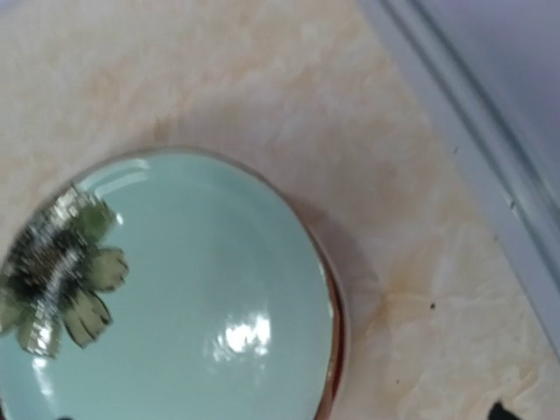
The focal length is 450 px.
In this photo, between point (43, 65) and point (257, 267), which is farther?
point (43, 65)

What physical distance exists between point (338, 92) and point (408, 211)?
99 millimetres

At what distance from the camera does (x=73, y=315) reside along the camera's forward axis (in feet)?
0.785

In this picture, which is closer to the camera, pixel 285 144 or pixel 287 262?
pixel 287 262

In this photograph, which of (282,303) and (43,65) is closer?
(282,303)

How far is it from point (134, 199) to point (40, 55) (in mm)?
235

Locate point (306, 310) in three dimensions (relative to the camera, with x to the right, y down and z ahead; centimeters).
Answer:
(1.4, 4.6, 20.4)

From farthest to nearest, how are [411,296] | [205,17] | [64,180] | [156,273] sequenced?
[205,17] > [64,180] > [411,296] > [156,273]

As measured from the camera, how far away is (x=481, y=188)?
0.272m

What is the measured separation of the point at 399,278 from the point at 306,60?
0.171 meters

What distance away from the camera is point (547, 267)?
0.821 feet

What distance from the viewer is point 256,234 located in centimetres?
22.3

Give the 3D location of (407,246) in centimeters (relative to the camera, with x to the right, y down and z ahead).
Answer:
(8.1, 2.2, 26.9)

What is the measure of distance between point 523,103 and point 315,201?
159 mm

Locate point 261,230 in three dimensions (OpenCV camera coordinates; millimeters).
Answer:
(-7, 10, 221)

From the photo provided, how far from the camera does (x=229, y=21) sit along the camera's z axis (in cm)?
34.6

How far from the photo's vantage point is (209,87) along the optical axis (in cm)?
32.9

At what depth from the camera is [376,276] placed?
10.51 inches

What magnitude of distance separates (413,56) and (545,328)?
20.6 centimetres

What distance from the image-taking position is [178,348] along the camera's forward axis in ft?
0.741

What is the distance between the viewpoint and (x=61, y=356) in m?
0.233

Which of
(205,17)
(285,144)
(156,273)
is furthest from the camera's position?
(205,17)

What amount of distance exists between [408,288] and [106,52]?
30.8 cm
